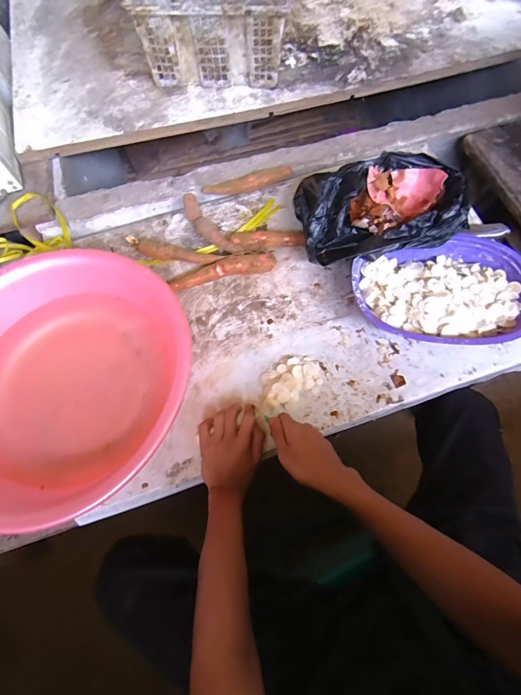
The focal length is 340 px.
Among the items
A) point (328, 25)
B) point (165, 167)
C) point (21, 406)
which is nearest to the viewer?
point (21, 406)

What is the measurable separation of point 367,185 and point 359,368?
0.329m

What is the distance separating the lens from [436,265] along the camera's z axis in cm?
62.5

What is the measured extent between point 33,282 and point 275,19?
711 millimetres

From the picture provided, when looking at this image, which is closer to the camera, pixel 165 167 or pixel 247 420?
pixel 247 420

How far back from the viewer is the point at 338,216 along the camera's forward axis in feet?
1.958

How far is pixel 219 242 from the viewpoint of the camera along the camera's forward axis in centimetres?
69.5

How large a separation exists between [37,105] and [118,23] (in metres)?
0.392

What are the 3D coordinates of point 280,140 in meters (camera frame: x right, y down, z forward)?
(0.092, -0.954, 1.579)

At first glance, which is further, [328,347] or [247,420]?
[328,347]

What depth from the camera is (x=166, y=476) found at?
54.7 cm

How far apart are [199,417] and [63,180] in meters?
0.661

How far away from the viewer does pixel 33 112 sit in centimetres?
80.9

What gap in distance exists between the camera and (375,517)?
40.0cm

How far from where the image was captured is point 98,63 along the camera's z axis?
0.894 metres

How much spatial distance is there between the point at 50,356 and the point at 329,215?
0.563 meters

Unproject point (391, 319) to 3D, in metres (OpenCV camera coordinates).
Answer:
(0.226, -0.048, 0.587)

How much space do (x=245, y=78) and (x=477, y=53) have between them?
1.888 ft

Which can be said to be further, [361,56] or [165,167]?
[165,167]

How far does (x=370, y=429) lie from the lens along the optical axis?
1115 millimetres

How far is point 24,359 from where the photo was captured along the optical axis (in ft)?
1.991

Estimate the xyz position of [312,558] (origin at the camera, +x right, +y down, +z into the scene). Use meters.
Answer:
(0.097, 0.389, 0.630)

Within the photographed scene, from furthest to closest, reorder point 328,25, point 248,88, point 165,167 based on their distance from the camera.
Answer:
point 165,167 → point 328,25 → point 248,88
